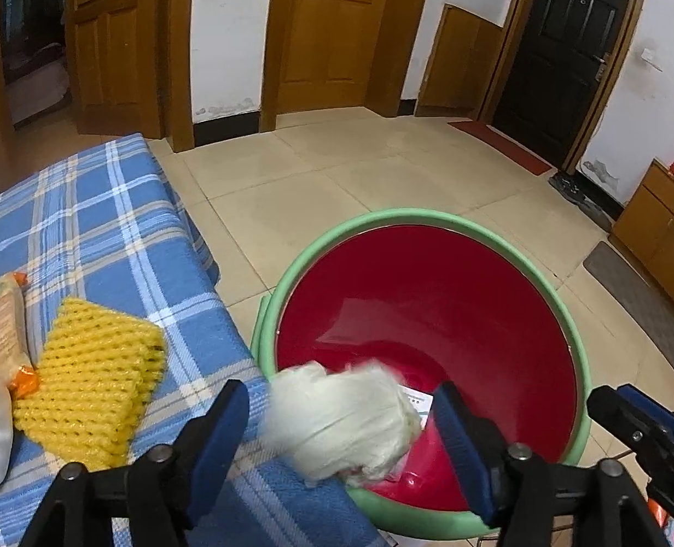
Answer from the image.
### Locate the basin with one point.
column 563, row 320

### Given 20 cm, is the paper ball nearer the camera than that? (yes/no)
yes

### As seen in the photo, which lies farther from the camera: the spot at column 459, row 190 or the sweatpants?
not in the image

